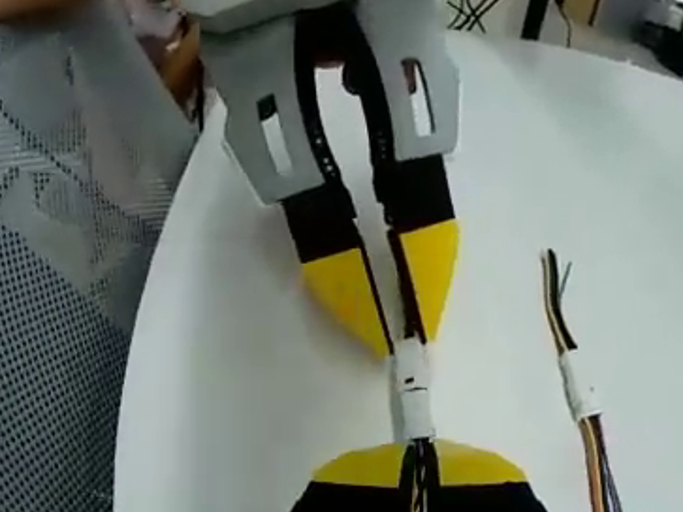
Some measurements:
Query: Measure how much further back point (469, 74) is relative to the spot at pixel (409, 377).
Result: by 0.223 m
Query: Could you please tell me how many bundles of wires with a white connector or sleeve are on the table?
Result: Two bundles
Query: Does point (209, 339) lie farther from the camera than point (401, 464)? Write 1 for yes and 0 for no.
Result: 1
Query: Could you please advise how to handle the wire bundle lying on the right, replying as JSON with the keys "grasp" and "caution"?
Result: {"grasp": "Grip it gently by the white section", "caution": "Avoid pulling on or sharply bending the thin wires"}
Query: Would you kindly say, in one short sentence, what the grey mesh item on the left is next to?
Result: The grey mesh item is next to the white table.
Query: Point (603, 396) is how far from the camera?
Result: It's 0.146 m away.
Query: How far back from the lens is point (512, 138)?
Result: 0.284 m.
